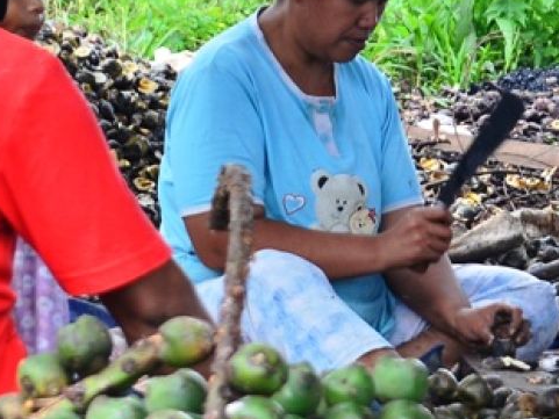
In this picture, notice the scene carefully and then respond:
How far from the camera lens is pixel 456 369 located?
412cm

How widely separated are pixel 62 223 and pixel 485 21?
9218 millimetres

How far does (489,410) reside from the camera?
314cm

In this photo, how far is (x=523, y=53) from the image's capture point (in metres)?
11.1

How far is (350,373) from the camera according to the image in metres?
1.83

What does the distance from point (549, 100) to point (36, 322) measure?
267 inches

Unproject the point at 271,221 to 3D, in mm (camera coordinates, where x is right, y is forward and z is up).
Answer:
(-21, 3835, -30)

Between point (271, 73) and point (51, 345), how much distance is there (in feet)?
4.15

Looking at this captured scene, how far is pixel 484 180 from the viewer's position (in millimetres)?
7334

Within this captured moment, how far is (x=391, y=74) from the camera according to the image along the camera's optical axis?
34.0 feet

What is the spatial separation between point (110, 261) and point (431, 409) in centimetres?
114

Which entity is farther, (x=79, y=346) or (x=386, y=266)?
(x=386, y=266)

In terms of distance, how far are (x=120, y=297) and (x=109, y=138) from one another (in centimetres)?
434

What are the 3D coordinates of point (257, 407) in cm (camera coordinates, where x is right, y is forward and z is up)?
(-2, 160, -21)

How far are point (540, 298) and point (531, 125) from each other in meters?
4.30

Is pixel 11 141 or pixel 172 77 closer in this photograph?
pixel 11 141

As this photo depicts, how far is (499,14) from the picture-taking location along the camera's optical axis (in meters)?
11.0

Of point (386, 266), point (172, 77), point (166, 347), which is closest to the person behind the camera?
point (166, 347)

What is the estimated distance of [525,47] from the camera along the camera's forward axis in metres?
11.1

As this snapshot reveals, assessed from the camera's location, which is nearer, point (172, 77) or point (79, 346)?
point (79, 346)

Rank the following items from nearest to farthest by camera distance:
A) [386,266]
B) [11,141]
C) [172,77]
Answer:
1. [11,141]
2. [386,266]
3. [172,77]

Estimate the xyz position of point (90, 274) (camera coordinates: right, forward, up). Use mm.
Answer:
(-265, 2103, -91)

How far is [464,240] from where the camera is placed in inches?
228
